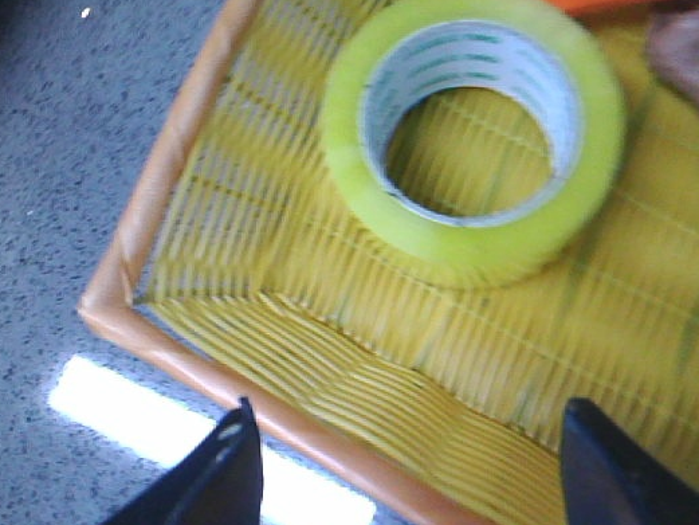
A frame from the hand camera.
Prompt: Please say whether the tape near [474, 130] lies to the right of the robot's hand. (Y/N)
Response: Y

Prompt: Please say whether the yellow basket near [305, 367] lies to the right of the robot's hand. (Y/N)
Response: N

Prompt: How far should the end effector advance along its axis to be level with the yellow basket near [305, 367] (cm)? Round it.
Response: 12 centimeters

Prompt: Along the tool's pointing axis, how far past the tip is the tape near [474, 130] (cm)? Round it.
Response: 20 centimeters

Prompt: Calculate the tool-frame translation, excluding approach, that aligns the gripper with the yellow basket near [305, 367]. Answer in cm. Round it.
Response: 4 centimeters left, 5 centimeters down

